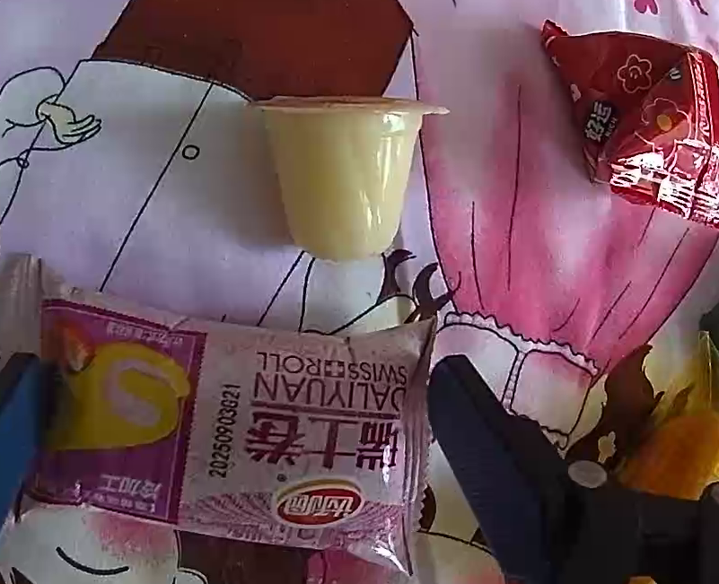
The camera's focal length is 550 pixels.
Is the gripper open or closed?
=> The gripper is open, with its jaws spread wide apart.
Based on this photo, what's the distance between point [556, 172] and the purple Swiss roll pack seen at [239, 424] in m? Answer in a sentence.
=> It's about 0.124 m.
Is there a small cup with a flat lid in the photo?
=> Yes, there is.
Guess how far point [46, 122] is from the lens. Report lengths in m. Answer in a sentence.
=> It's 0.124 m away.
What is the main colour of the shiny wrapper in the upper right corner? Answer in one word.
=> Red
